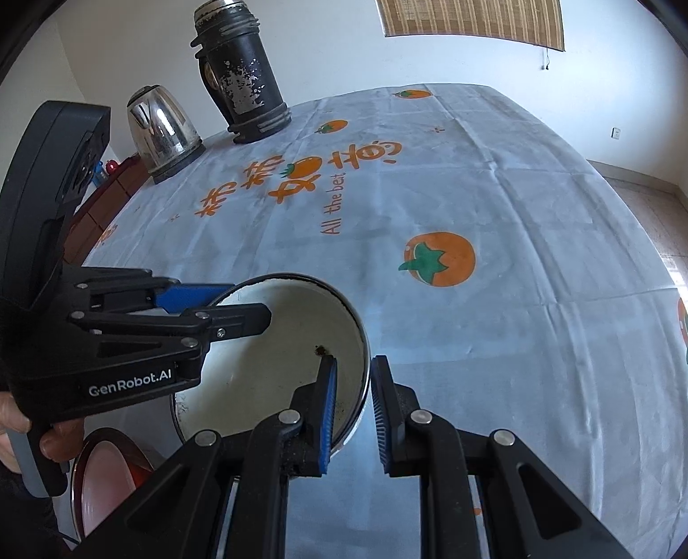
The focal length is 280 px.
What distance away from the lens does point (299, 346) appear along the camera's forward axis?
150 mm

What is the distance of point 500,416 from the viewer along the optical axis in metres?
0.11

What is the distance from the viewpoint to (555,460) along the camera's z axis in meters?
0.09

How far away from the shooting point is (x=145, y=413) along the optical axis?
0.520 ft

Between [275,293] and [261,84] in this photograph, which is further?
[261,84]

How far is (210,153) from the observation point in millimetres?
530

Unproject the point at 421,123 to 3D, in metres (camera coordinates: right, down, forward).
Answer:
(0.115, -0.238, 0.356)

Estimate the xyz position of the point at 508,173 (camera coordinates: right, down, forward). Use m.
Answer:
(0.173, -0.115, 0.237)

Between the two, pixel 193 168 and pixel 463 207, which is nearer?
pixel 463 207

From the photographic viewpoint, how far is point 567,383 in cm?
11.0

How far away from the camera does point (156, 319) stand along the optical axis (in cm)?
9.6

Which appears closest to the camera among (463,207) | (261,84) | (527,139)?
(463,207)

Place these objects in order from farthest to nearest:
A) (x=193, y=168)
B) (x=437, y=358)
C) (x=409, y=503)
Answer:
(x=193, y=168) > (x=437, y=358) > (x=409, y=503)

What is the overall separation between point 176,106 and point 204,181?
300 mm

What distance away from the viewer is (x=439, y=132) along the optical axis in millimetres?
323

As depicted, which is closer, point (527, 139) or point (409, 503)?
point (409, 503)

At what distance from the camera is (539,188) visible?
0.21 m

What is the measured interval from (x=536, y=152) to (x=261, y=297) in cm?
35.4

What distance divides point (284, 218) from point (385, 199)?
0.327 ft

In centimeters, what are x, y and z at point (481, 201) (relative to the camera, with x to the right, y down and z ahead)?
(12.3, -7.1, 21.7)

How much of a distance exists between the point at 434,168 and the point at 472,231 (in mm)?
105

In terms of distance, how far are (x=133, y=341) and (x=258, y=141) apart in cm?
49.3

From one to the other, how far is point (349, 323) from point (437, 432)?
0.07m
